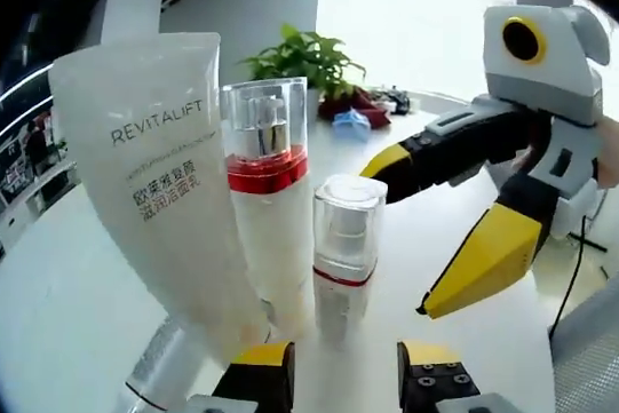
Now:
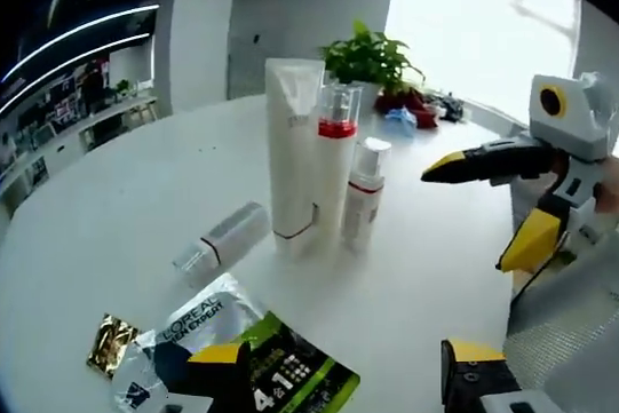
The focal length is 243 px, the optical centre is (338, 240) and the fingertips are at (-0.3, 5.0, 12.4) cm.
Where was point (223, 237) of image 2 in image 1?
[151, 378]
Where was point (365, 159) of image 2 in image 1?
[338, 222]
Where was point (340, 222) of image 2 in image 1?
[313, 314]
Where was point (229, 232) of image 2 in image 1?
[157, 368]
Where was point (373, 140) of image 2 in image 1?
[347, 186]
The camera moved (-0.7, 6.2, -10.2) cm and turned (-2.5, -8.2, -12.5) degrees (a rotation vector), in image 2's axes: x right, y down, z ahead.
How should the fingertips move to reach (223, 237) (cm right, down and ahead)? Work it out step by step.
Same point in image 1: (151, 378)
Lens distortion: too large to triangulate
Depth ≈ 22.6 cm
Right of the camera ≈ -11.6 cm
Down from the camera ≈ -0.3 cm
From the fingertips = (right, down, depth) − fingertips = (-11.6, -0.3, 22.6) − (-0.3, 5.0, 12.4) = (-11.3, -5.3, 10.2) cm
Between the fingers? no
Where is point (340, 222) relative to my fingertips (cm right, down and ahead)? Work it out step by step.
Same point in image 1: (313, 314)
Lens distortion: small
With the camera's turn undone = (313, 314) rotated by (2.5, 8.2, 12.5) degrees = (334, 299)
Disparity in y = 299 − 222 = 77 px
Pixels from centre = 299 − 240 = 59 px
Depth = (focal length × move down − pixels from centre × move ahead) ÷ disparity = (243 × 6.2 − 59 × (-10.2)) ÷ 77 = (1506.6 − (-601.8)) ÷ 77 = 2108.4 ÷ 77 = 27.4 cm
Right of the camera = (x − centre x) × depth ÷ focal length = (340 − 338) × 27.4 ÷ 243 = 0.2 cm
Down from the camera = (y − centre y) × depth ÷ focal length = (222 − 240) × 27.4 ÷ 243 = -2.0 cm
From the fingertips = (right, down, depth) − fingertips = (0.2, -2.0, 27.4) − (-0.3, 5.0, 12.4) = (0.5, -7.0, 15.0) cm
Between the fingers? no
